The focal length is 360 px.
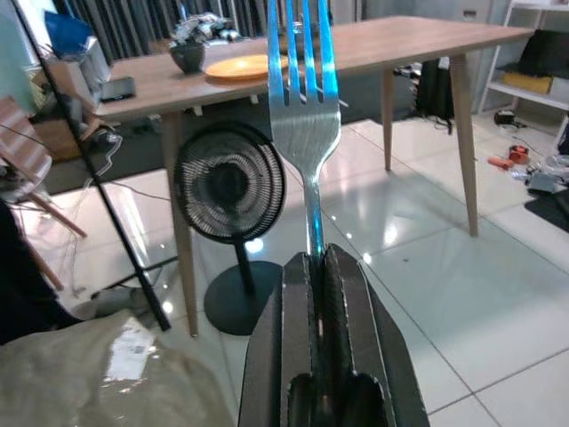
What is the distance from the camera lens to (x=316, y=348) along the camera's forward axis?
6.9 cm

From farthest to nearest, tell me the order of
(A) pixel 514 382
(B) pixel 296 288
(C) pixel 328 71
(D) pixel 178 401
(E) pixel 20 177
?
(E) pixel 20 177, (A) pixel 514 382, (D) pixel 178 401, (C) pixel 328 71, (B) pixel 296 288

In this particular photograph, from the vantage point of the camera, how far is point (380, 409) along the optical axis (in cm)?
6.0

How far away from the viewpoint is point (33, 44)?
2.613 feet

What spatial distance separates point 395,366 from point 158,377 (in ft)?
2.170

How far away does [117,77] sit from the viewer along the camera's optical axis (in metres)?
1.005

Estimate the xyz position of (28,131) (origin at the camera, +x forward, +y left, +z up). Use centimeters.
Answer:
(125.0, 90.6, 28.2)

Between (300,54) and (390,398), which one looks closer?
(390,398)

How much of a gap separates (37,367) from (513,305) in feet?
3.797

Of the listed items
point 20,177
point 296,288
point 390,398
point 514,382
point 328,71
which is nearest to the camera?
point 390,398

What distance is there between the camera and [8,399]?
0.545 metres

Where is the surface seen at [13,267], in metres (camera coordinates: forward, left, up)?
(0.905, 0.692, -0.139)

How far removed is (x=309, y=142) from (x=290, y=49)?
3.4 cm

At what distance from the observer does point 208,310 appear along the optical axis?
1.131 metres

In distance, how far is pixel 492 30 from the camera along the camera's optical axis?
0.985 m

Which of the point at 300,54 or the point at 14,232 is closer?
the point at 300,54

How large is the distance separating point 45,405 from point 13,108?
107.5 centimetres

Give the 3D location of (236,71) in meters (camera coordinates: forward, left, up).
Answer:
(0.826, 0.117, 0.321)

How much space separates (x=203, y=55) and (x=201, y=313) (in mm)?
759

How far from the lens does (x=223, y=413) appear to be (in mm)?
620

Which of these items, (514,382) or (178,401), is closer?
(178,401)

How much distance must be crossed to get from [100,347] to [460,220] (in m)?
1.279

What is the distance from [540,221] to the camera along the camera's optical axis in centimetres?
134.1
